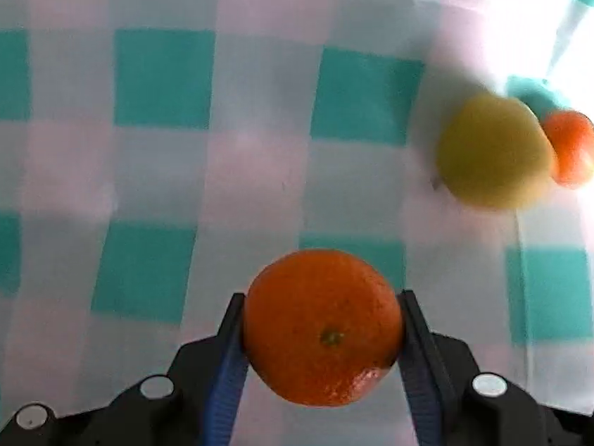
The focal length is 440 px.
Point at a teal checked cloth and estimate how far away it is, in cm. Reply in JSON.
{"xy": [188, 54], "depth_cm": 20.5}
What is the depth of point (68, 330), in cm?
20.5
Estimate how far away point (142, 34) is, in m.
0.20
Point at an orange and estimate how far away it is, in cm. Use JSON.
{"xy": [321, 321], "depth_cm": 9.5}
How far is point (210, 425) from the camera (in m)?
0.07
